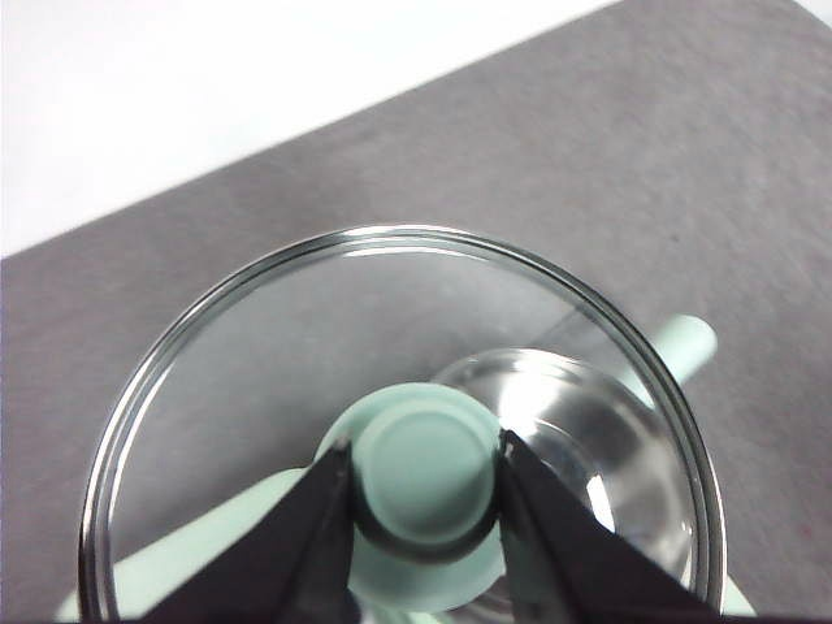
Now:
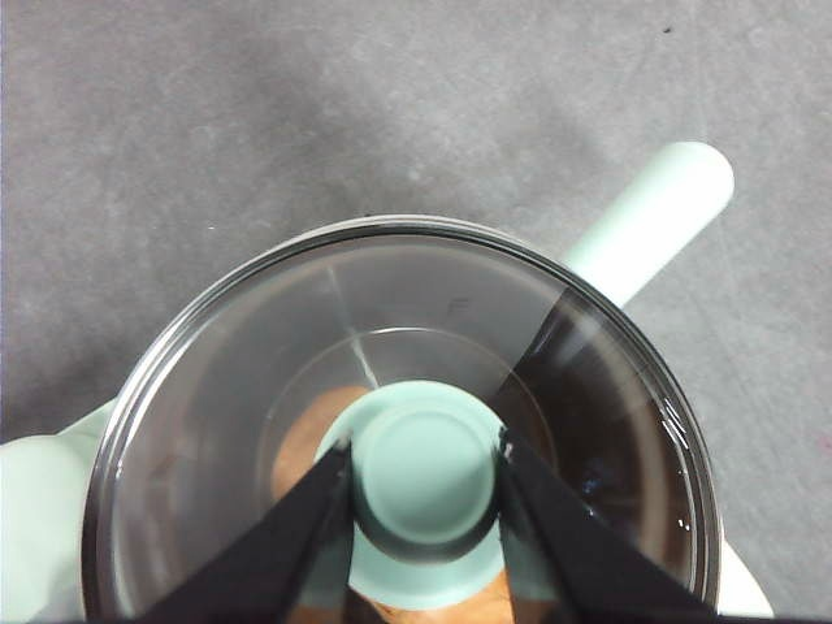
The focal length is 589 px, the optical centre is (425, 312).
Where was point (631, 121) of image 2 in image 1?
[652, 297]
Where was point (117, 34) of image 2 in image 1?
[311, 228]
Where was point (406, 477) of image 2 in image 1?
moved
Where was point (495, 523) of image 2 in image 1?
moved
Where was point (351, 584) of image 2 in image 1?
moved
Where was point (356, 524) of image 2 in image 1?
moved
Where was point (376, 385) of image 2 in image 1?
hidden
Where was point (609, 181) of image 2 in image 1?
hidden
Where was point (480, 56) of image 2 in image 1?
[547, 251]
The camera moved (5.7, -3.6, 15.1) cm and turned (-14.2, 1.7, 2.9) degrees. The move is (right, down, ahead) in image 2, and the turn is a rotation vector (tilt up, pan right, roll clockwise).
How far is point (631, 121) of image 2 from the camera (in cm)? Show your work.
Match in image 1: (652, 297)
Lens distortion: small
With the camera's turn undone = (652, 297) rotated by (14.2, -1.7, -2.9) degrees = (636, 136)
Disparity in y = 136 - 121 = 15 px
Pixels from centre = 136 - 312 = -176 px
Depth = (focal length × move down - pixels from centre × move ahead) / disparity = (589 × (-3.6) - (-176) × 15.1) / 15 = (-2120.4 - (-2657.6)) / 15 = 537.2 / 15 = 35.8 cm
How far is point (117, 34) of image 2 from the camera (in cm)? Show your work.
Match in image 1: (311, 228)
Lens distortion: small
With the camera's turn undone = (311, 228) rotated by (14.2, -1.7, -2.9) degrees = (276, 76)
Disparity in x = 276 - 117 = 159 px
Pixels from centre = 276 - 425 = -149 px
Depth = (focal length × move right - pixels from centre × move ahead) / disparity = (589 × 5.7 - (-149) × 15.1) / 159 = (3357.3 - (-2249.9)) / 159 = 5607.2 / 159 = 35.3 cm
